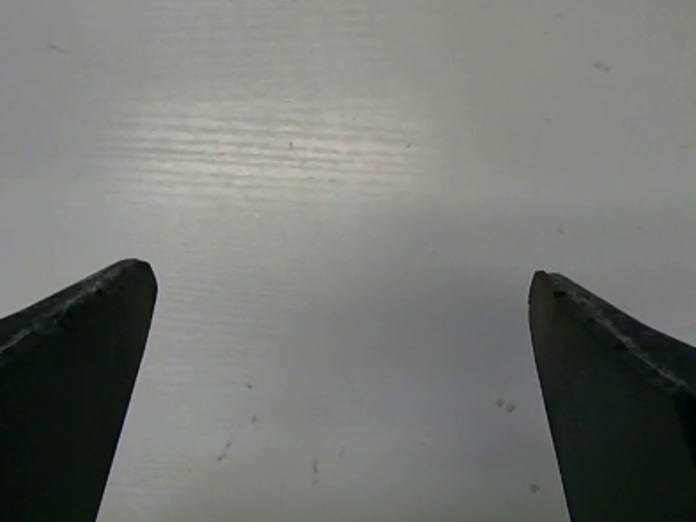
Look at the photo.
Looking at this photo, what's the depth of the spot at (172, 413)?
13.1 in.
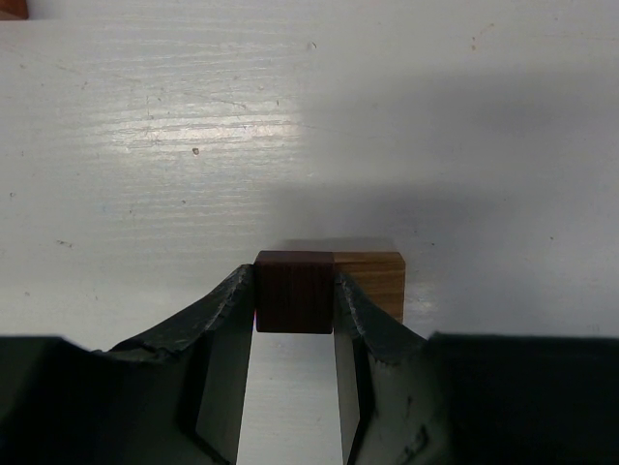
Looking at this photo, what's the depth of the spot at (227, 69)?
6.1 in.
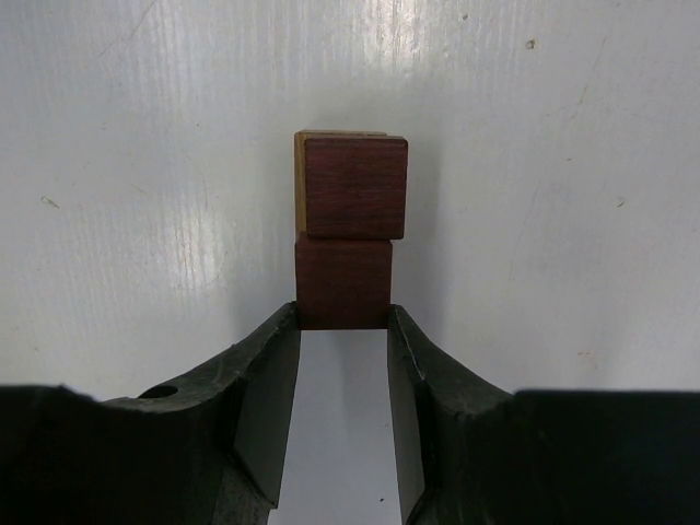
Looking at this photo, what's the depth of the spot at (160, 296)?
6.8 in.
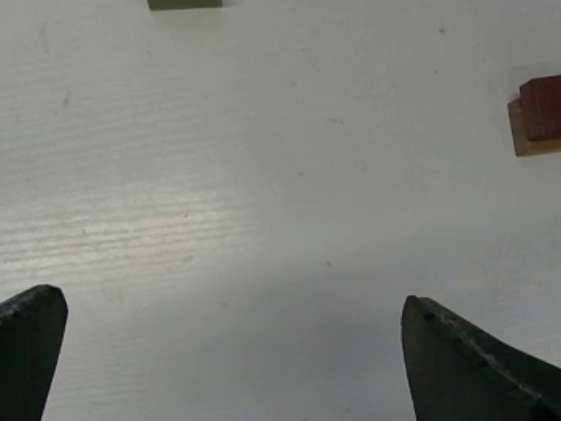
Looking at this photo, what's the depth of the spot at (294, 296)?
12.9 in.
